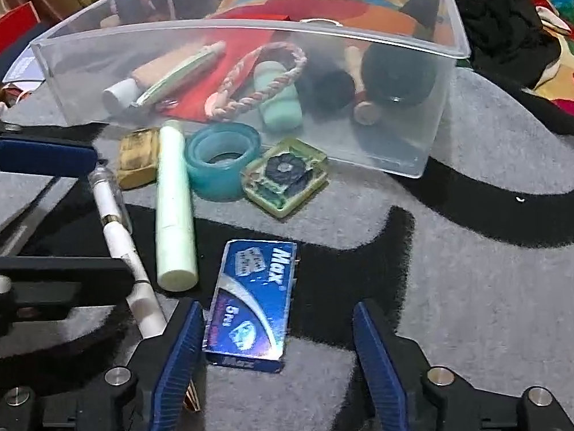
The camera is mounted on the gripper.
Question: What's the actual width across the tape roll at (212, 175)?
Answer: 3.2 cm

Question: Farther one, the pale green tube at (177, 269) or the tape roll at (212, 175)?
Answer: the tape roll

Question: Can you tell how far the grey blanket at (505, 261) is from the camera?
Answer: 13.4 cm

